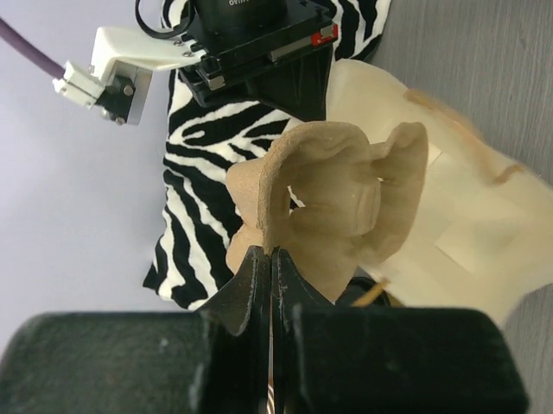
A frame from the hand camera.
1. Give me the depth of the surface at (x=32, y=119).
0.539 m.
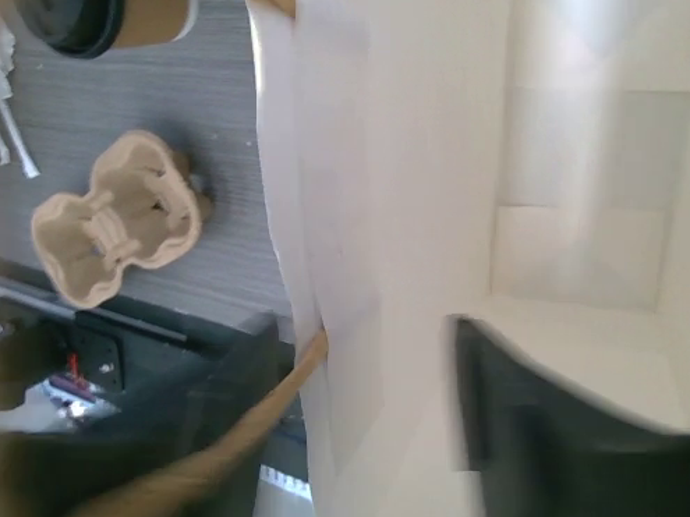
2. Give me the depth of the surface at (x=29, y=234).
0.614 m.
